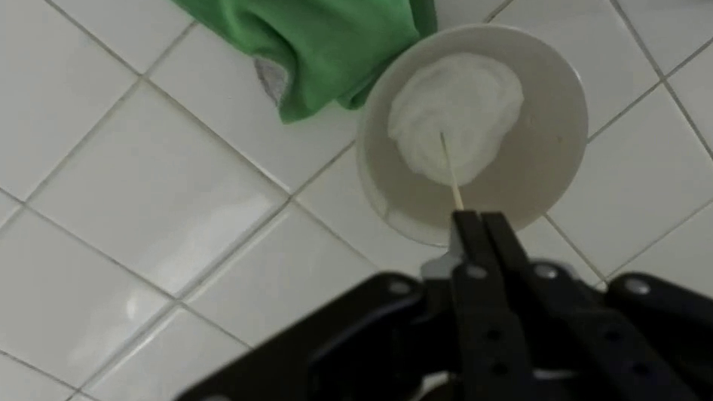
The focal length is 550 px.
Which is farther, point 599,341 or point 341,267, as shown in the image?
point 341,267

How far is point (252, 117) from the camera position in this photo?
0.330 meters

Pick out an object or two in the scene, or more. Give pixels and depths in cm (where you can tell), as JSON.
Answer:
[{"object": "green cloth", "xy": [297, 13], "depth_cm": 27.7}, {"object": "thin pale stick", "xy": [454, 186]}, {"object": "off-white bowl", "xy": [552, 163]}]

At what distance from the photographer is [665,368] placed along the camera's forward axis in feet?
0.286

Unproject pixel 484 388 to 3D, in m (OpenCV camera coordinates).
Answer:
(0.019, 0.028, 0.082)

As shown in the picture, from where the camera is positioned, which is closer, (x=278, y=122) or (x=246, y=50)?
(x=246, y=50)

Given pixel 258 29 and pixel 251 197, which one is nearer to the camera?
pixel 258 29

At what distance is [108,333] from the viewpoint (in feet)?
1.311

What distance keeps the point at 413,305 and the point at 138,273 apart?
30.6cm

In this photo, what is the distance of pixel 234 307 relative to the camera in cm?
40.0

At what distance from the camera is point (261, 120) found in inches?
13.06

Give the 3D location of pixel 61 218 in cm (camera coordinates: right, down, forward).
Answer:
(-18.2, 1.1, 35.1)

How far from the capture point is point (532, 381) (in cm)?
8.5

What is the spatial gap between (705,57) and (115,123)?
0.362m

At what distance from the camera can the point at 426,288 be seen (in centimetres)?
12.7

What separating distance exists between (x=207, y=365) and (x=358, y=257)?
146 mm

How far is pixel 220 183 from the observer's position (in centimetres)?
35.0

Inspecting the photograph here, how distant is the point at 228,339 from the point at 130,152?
15.9 centimetres
